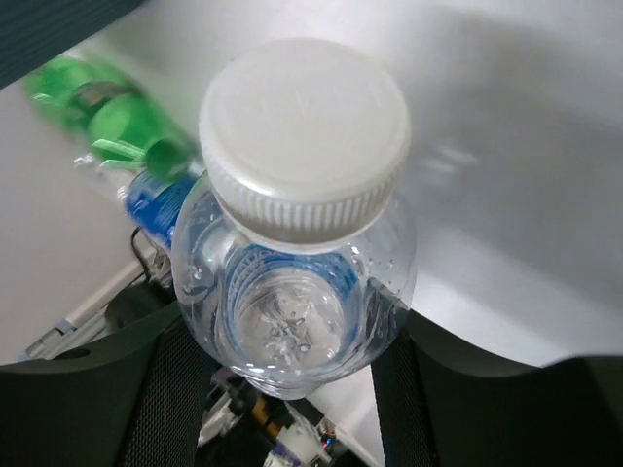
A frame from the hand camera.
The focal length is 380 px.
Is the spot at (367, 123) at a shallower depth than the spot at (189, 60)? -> Yes.
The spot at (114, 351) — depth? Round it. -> 3 inches.
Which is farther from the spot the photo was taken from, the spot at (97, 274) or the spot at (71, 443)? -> The spot at (97, 274).
